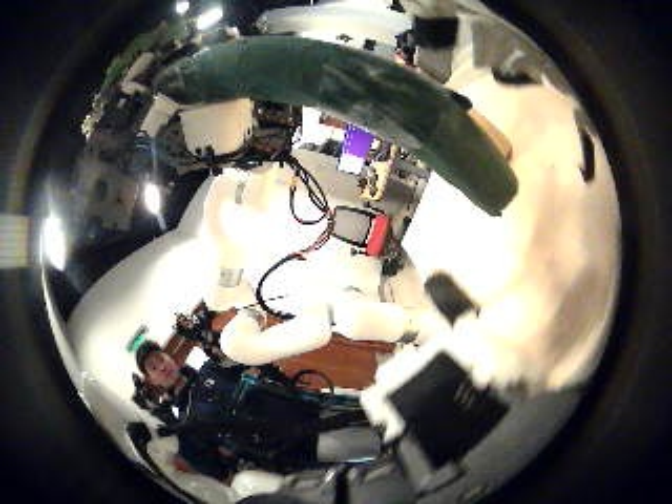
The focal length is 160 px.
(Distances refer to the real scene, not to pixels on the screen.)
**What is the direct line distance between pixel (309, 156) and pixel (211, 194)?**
2.234 m

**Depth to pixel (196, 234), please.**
1.848 m

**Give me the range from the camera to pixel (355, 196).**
2.412 m

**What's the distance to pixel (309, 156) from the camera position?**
2.135 m

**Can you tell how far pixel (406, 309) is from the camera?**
0.362 m

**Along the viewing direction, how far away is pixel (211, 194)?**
0.279 m

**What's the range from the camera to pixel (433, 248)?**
0.474 m

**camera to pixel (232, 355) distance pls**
0.300 m

